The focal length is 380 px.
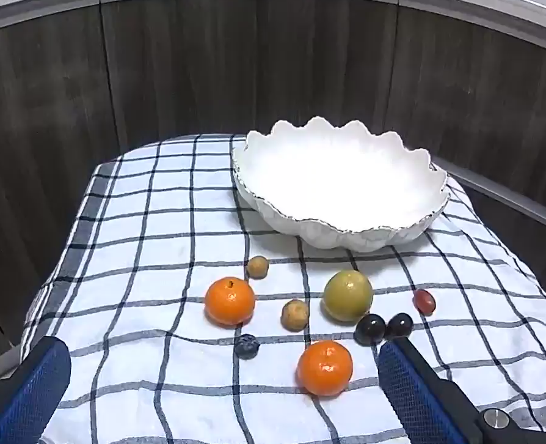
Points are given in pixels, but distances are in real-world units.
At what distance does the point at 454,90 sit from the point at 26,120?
82.8cm

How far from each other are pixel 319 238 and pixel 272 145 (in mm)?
220

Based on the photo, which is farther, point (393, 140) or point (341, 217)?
point (393, 140)

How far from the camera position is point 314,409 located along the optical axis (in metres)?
0.269

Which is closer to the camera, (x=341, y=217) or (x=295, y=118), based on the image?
(x=341, y=217)

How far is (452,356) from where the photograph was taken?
31.4 centimetres

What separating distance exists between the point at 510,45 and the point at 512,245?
430 millimetres

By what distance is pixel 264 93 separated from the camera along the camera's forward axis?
100.1 cm

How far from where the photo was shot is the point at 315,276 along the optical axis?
0.401 metres

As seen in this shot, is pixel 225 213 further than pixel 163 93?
No

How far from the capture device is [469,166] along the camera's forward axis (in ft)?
2.421

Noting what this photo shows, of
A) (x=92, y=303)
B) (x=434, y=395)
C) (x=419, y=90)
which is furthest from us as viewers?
(x=419, y=90)

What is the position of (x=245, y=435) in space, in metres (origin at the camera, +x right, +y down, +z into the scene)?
(-0.016, 0.158, 0.247)

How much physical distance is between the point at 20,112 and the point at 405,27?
0.767 metres

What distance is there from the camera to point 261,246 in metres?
0.437

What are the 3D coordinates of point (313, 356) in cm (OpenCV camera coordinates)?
(3.3, 10.4, 27.9)

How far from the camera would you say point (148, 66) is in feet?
2.320

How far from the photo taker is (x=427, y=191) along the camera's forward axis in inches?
18.94

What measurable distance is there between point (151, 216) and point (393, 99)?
1.961 ft

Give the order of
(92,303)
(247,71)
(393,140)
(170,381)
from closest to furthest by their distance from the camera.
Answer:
(170,381) → (92,303) → (393,140) → (247,71)

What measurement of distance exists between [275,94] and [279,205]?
1.914 feet

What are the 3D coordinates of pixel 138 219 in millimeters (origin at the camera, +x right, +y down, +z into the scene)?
(-172, -4, 460)

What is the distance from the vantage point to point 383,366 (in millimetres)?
110
